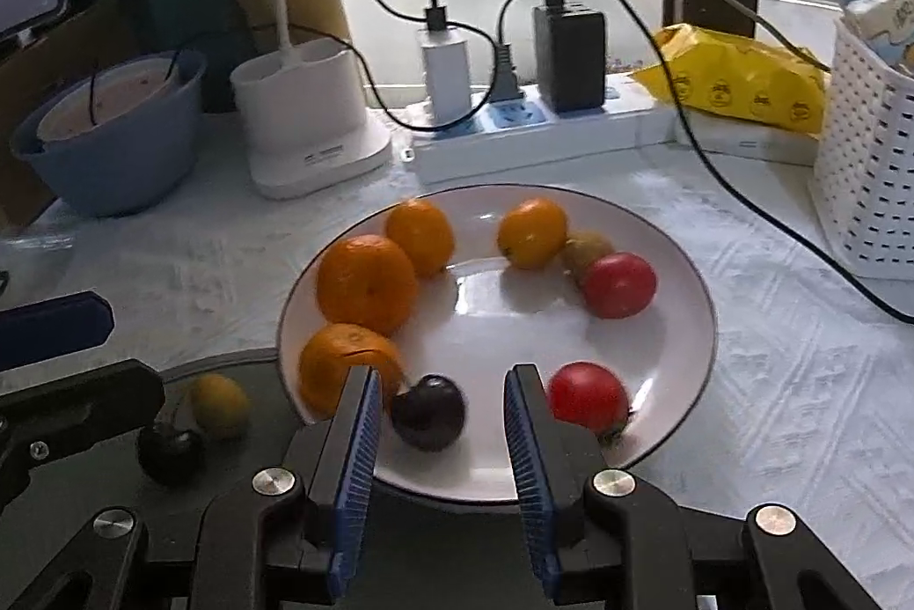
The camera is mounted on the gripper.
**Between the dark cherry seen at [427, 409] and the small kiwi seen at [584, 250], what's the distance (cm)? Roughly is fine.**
Around 11 cm

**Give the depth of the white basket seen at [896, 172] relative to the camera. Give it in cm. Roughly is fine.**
Around 19 cm

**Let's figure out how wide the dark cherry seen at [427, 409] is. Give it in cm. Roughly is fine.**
Around 3 cm

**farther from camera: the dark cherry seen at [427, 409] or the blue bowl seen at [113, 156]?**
The blue bowl

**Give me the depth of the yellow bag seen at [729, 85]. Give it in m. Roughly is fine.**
Around 0.31 m

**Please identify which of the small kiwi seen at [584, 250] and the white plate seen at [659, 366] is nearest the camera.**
The white plate

